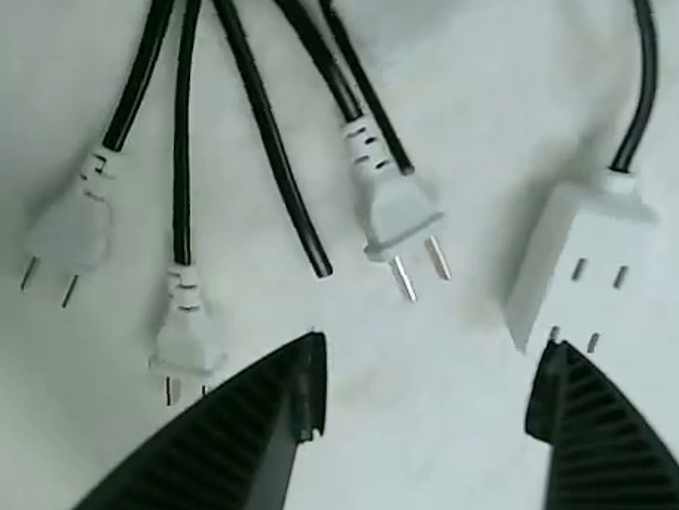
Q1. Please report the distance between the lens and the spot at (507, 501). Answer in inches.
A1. 9.3 in

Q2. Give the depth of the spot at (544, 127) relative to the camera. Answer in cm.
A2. 18.3 cm

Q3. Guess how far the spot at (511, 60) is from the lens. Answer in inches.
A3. 6.9 in

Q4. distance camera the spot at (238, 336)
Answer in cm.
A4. 21.4 cm

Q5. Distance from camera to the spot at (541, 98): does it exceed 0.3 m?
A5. No

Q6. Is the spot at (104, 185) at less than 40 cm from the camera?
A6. Yes

